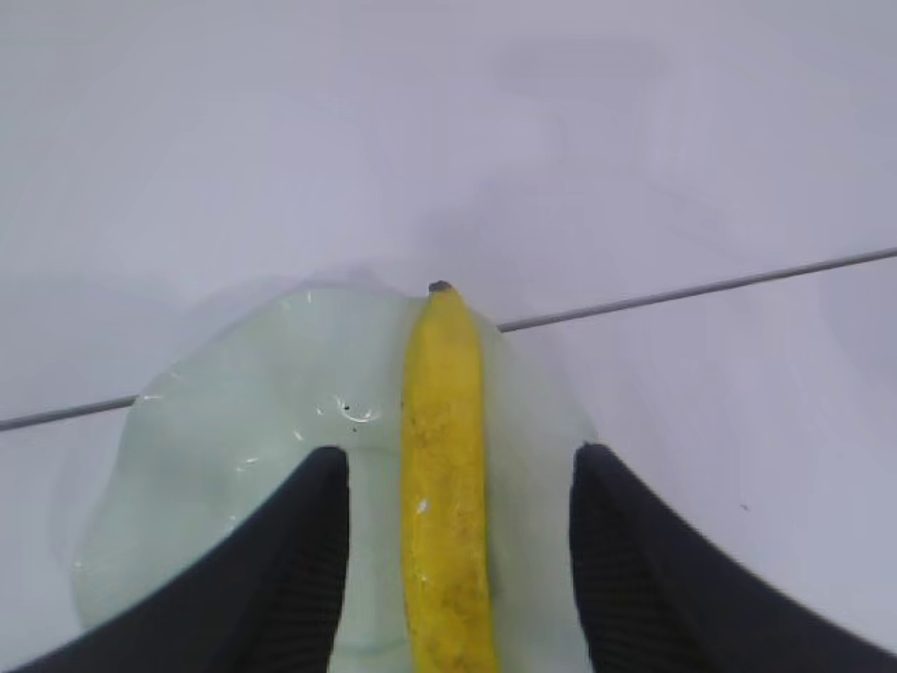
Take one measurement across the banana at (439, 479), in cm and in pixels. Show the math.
Physical size ≈ 3.7 cm
Opposite edges: (401, 481), (485, 477)
Size in pixels = √((485 − 401)² + (481 − 477)²) = 84 px
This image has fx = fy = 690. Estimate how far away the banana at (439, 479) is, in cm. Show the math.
Depth = focal length × physical size ÷ size in pixels = 690 × 3.7 ÷ 84 = 30.4 cm
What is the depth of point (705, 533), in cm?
34.7
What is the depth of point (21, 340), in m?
0.345
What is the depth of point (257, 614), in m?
0.071
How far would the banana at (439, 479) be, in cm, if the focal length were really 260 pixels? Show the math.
Depth = focal length × physical size ÷ size in pixels = 260 × 3.7 ÷ 84 = 11.5 cm
